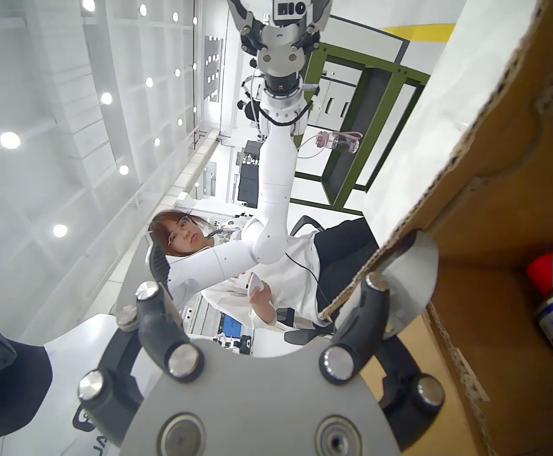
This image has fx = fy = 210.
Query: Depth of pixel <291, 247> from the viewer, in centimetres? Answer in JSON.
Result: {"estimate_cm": 83.3}
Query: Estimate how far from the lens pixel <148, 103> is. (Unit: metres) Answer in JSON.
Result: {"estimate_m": 4.982}
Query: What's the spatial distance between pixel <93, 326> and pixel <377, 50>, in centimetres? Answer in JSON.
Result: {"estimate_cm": 185.9}
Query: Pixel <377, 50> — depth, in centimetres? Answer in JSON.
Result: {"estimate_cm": 124.7}
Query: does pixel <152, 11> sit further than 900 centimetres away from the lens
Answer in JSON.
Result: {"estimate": false}
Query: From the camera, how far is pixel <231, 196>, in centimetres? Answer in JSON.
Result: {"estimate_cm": 642.3}
